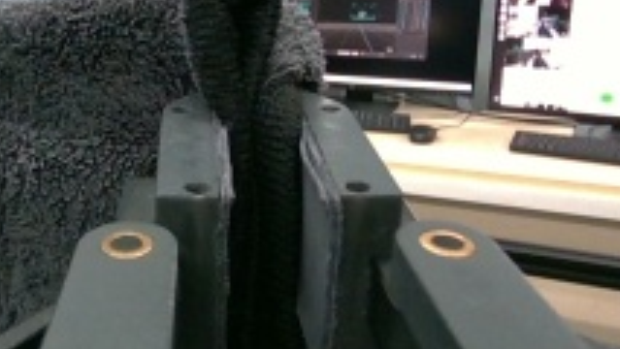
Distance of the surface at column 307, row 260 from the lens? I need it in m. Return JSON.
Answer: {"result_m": 0.091}
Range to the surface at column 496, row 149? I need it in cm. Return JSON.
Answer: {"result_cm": 144.6}
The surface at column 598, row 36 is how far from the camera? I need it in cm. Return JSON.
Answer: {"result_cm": 148.8}
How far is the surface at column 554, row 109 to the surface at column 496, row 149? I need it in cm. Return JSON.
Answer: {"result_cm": 22.6}
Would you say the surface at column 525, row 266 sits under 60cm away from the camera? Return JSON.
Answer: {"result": false}
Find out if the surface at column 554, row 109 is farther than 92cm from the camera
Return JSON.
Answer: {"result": true}
